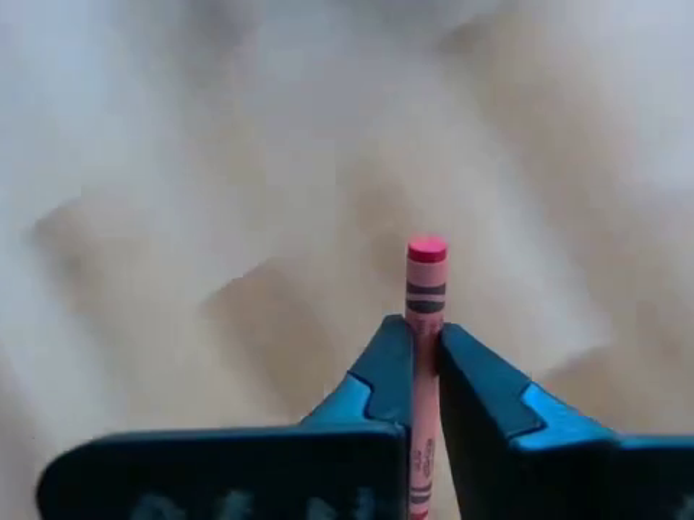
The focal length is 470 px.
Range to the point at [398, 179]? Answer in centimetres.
around 19.5 centimetres
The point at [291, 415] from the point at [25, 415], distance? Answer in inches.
around 4.4 inches
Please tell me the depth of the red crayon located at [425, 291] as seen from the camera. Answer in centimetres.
around 9.4 centimetres
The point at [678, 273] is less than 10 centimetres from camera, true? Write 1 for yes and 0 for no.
0
